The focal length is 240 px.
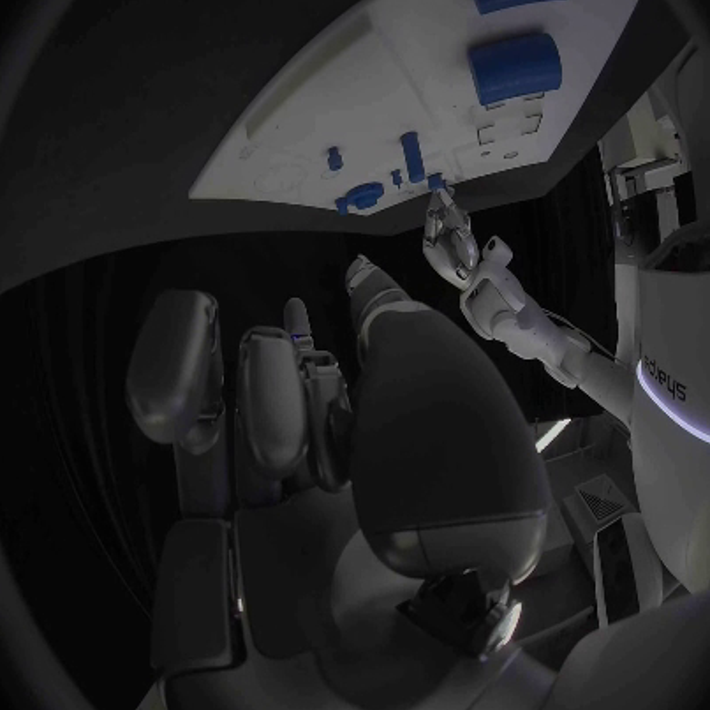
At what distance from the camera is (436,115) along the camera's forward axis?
173 millimetres

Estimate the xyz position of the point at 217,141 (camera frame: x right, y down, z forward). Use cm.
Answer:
(-11.7, -14.3, 14.7)

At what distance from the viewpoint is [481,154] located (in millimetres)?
248

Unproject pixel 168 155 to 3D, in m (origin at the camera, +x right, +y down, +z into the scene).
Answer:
(-0.156, -0.131, 0.131)

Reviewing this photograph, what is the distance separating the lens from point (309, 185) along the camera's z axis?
28.0 centimetres

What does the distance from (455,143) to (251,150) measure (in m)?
0.23

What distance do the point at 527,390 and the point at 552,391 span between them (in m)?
0.17

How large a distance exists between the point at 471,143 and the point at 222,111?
0.910 ft

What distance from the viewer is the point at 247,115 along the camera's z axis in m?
0.13

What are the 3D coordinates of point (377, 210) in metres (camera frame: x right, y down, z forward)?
(0.050, -0.252, 0.474)

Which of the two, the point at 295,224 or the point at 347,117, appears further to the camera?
the point at 295,224

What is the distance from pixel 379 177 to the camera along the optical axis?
30.9 centimetres

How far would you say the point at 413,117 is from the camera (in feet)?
0.52

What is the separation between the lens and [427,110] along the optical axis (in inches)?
6.08

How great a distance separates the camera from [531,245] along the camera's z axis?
1.09 meters

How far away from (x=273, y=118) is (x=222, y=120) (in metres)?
0.05

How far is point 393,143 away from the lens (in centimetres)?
19.4

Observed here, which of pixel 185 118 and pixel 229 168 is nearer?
pixel 185 118

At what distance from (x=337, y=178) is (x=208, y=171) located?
168 mm

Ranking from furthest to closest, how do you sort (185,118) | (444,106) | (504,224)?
(504,224), (444,106), (185,118)

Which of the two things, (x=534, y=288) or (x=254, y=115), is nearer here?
(x=254, y=115)

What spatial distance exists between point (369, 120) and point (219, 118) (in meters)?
0.12

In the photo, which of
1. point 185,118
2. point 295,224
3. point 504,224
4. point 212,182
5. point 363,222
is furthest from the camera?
point 504,224
